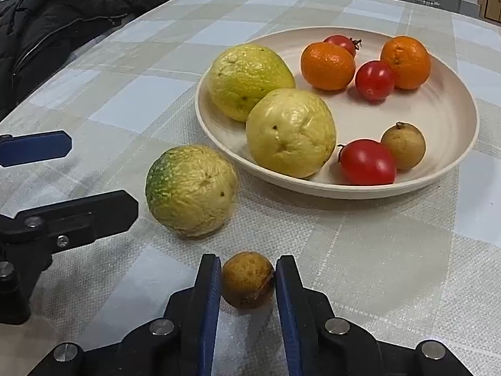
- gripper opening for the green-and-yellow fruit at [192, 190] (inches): 1.8
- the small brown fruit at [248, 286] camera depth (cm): 11.9
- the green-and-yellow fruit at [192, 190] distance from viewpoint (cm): 13.7
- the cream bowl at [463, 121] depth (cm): 17.4
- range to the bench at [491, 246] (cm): 13.3
